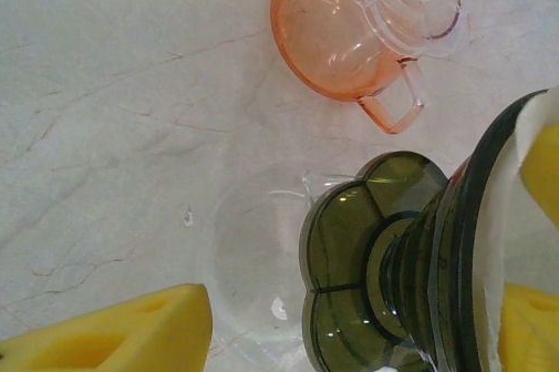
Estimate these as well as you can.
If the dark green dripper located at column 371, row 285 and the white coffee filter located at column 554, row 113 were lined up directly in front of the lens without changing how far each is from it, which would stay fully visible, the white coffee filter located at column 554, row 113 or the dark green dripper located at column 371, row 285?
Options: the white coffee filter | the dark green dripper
the white coffee filter
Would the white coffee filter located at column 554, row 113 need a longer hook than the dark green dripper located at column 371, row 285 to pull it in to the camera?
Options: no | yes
no
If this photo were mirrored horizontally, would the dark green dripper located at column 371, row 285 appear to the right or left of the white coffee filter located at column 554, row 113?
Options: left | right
right
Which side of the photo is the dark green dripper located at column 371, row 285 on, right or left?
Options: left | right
right
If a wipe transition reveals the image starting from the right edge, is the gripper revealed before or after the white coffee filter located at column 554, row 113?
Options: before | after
after
